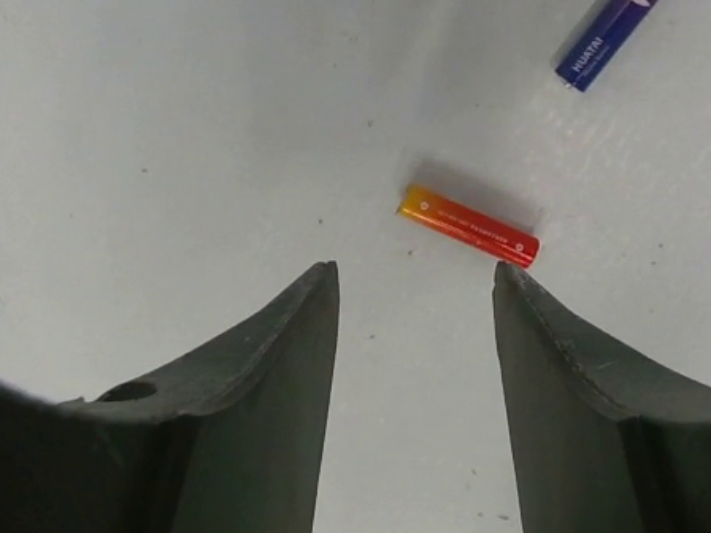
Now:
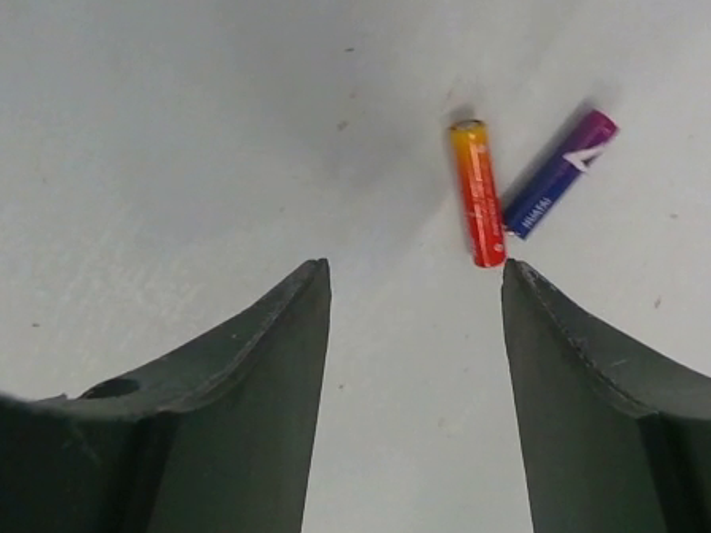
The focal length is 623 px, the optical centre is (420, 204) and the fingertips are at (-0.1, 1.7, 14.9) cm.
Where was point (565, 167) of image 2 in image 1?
[625, 5]
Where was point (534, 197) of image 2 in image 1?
[588, 41]
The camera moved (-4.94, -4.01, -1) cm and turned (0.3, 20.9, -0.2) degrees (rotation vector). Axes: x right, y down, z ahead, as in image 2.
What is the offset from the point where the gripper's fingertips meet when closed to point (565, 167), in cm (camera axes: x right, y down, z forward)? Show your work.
Match in image 1: (625, 5)
Lens distortion: small
Corrected for the turn = (625, 5) rotated by (-0.3, -20.9, 0.2) degrees = (391, 19)
Disparity in x = 391 − 565 = -174 px
Pixels from centre = 391 − 420 = -29 px
Depth = (focal length × move right − pixels from centre × move ahead) ÷ disparity = (623 × (-4.94) − (-29) × (-1)) ÷ (-174) = (-3077.62 − 29) ÷ (-174) = -3106.62 ÷ (-174) = 17.9 cm
Right of the camera = (x − centre x) × depth ÷ focal length = (565 − 420) × 17.9 ÷ 623 = 4.2 cm
Down from the camera = (y − centre y) × depth ÷ focal length = (167 − 204) × 17.9 ÷ 623 = -1.1 cm
Offset = (right, down, depth) − fingertips = (4.2, -1.1, 17.9) − (-0.1, 1.7, 14.9) = (4.3, -2.8, 3.0) cm
Between the fingers? no
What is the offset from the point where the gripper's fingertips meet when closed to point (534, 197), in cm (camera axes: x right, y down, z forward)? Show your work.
Match in image 1: (588, 41)
Lens distortion: small
Corrected for the turn = (588, 41) rotated by (-0.3, -20.9, 0.2) degrees = (357, 49)
Disparity in x = 357 − 534 = -177 px
Pixels from centre = 357 − 420 = -63 px
Depth = (focal length × move right − pixels from centre × move ahead) ÷ disparity = (623 × (-4.94) − (-63) × (-1)) ÷ (-177) = (-3077.62 − 63) ÷ (-177) = -3140.62 ÷ (-177) = 17.7 cm
Right of the camera = (x − centre x) × depth ÷ focal length = (534 − 420) × 17.7 ÷ 623 = 3.2 cm
Down from the camera = (y − centre y) × depth ÷ focal length = (197 − 204) × 17.7 ÷ 623 = -0.2 cm
Offset = (right, down, depth) − fingertips = (3.2, -0.2, 17.7) − (-0.1, 1.7, 14.9) = (3.3, -1.9, 2.8) cm
Between the fingers? no
